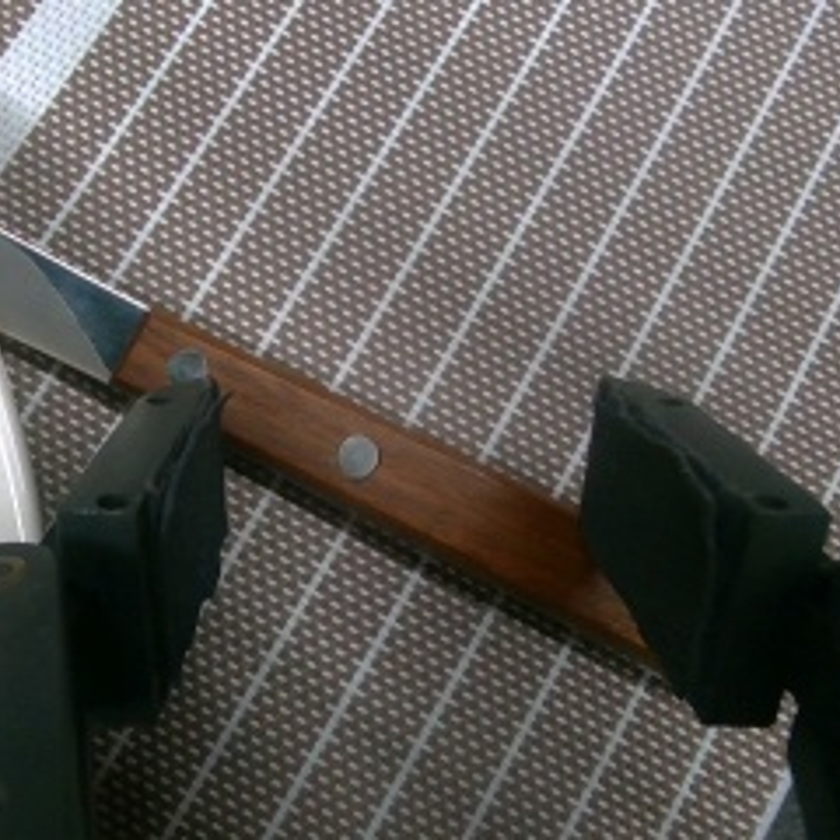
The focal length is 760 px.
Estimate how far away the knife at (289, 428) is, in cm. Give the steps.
Physical size ≈ 1.4 cm
Opposite edges: (269, 467), (313, 383)
Size in the image = √((313 - 269)² + (467 - 383)²) = 95 px
Distance from the camera = focal length × physical size / size in the image = 760 × 1.4 / 95 = 11.2 cm
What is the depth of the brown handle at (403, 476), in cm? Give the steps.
Physical size ≈ 1.4 cm
Opposite edges: (380, 523), (425, 436)
Size in the image = √((425 - 380)² + (523 - 436)²) = 98 px
Distance from the camera = focal length × physical size / size in the image = 760 × 1.4 / 98 = 10.9 cm
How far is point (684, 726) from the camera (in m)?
0.117
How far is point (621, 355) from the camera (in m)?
0.123
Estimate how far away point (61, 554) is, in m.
0.068
